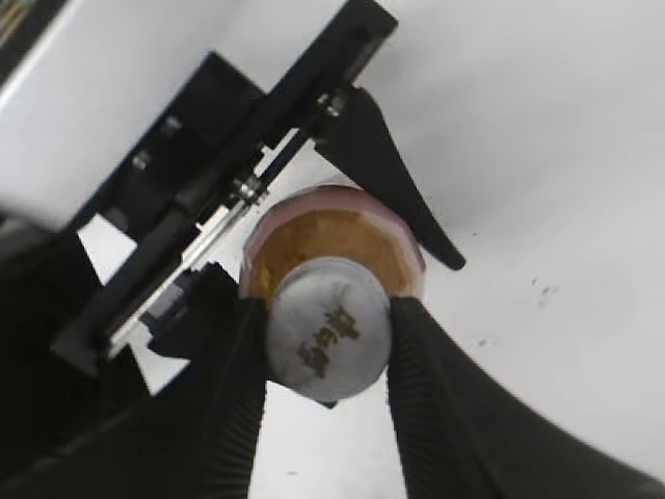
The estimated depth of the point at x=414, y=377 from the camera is 9 centimetres.
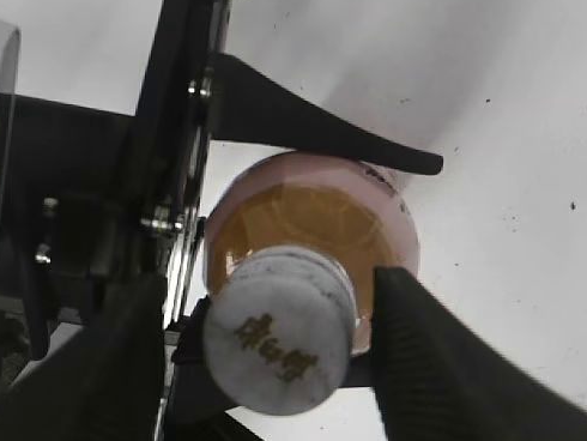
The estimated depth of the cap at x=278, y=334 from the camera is 11 centimetres.
